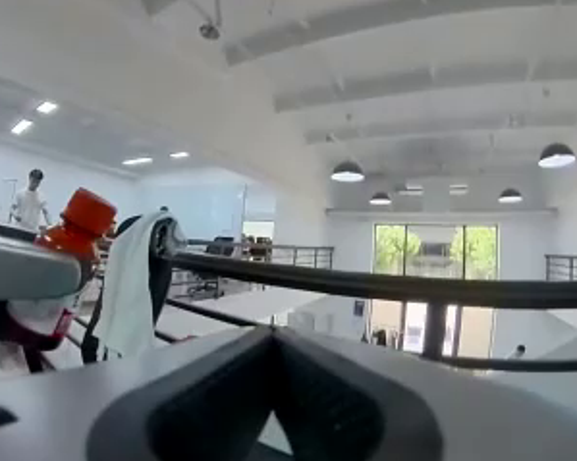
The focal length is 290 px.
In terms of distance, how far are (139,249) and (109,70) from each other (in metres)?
2.78

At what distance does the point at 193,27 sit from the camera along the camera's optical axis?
2.83m

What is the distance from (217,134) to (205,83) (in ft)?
2.37

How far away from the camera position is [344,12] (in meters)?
2.76

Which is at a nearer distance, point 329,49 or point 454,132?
point 329,49

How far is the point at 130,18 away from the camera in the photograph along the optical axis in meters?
2.40

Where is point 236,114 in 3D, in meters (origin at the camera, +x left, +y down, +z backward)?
(0.790, -1.728, -4.106)

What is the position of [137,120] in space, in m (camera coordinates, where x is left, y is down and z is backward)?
(1.730, -1.220, -2.950)

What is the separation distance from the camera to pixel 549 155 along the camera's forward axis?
285.7 centimetres

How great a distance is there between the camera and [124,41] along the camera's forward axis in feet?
8.30

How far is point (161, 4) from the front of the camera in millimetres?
2342

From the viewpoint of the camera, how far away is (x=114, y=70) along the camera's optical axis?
8.403ft

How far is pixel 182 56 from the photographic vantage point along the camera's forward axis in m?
3.13

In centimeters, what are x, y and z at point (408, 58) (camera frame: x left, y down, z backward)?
(-163.0, -226.5, -332.9)

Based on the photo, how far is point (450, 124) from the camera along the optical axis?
431.7 cm

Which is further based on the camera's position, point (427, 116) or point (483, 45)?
point (427, 116)

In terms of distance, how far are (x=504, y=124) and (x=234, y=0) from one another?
14.563ft

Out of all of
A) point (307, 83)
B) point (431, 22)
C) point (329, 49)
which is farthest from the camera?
point (307, 83)

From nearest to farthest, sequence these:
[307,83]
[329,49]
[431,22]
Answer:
[431,22], [329,49], [307,83]

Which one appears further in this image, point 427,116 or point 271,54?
point 427,116

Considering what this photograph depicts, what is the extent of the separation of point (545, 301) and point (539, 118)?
4.95 metres

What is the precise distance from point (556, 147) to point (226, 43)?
4.46m

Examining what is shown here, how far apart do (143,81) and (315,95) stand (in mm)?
2609
